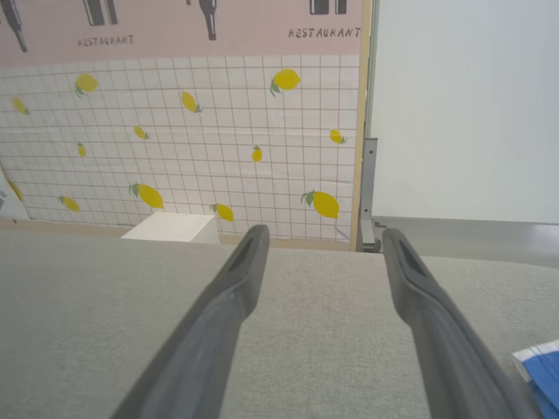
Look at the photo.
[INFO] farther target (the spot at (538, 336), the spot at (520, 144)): the spot at (520, 144)
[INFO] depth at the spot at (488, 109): 781 mm
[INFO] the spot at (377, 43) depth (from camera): 780 mm
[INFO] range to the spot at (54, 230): 1207 mm
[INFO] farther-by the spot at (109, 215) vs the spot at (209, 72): 318 mm
